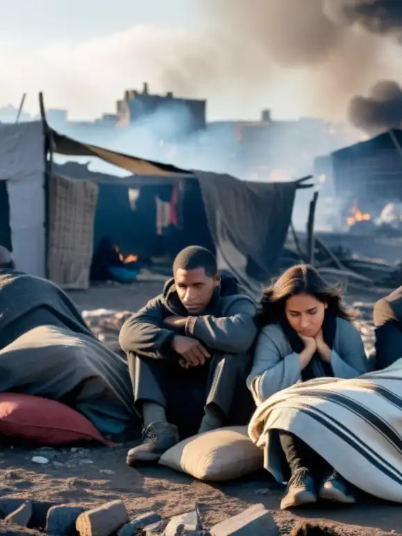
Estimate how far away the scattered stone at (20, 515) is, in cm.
344.1
